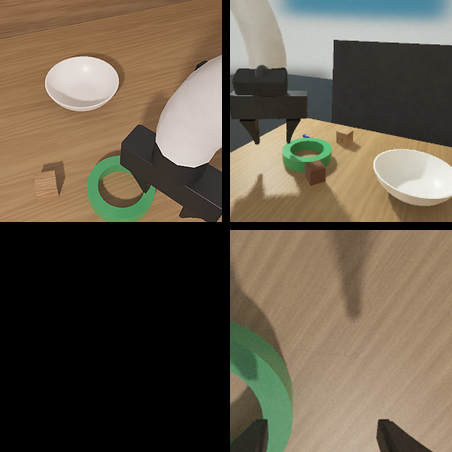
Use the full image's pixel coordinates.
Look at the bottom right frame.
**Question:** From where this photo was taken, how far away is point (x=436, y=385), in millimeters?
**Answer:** Point (x=436, y=385) sits about 226 mm away.

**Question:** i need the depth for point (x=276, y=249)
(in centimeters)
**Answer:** It's roughly 17.9 cm from the lens.

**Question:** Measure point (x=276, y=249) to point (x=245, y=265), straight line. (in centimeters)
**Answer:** Close to 2.0 cm.

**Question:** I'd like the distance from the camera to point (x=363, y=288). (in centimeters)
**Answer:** The camera is 19.3 cm from point (x=363, y=288).

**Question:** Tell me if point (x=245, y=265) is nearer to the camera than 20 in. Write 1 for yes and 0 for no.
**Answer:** 1

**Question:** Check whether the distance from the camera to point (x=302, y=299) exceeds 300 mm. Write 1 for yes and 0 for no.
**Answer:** 0

